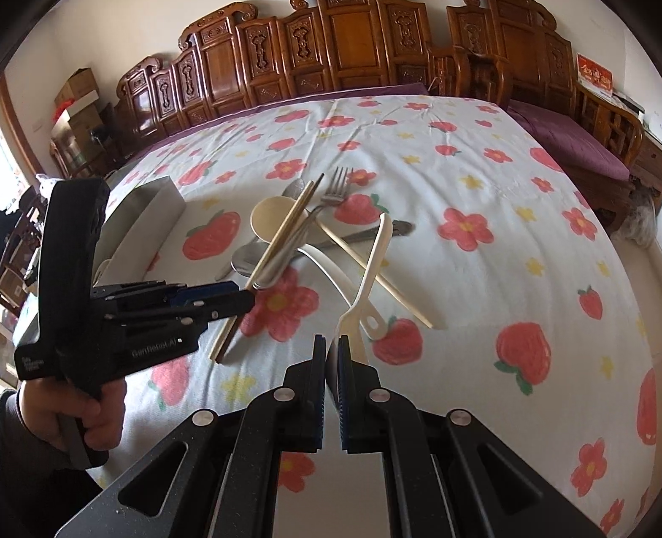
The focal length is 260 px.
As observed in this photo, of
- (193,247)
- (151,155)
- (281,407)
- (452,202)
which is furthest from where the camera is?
(151,155)

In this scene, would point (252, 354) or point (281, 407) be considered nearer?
point (281, 407)

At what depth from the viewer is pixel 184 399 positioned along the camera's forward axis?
0.527 ft

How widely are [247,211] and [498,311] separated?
10.86 inches

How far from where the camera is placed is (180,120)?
120.5cm

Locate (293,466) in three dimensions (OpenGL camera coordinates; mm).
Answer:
(-23, -120, -124)

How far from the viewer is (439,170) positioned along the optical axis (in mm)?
280

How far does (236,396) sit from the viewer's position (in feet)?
0.520

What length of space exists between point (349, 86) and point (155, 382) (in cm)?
127.2

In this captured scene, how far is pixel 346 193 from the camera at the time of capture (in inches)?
10.85

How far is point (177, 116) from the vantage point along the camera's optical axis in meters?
1.189

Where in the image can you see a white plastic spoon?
(373, 261)

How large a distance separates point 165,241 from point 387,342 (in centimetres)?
30.0

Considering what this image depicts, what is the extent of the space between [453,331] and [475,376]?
0.036 meters

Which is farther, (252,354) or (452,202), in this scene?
(452,202)

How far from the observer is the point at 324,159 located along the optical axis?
1.098ft

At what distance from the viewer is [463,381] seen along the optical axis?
0.456 ft

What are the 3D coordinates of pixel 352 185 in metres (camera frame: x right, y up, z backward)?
(0.024, 0.095, -0.283)
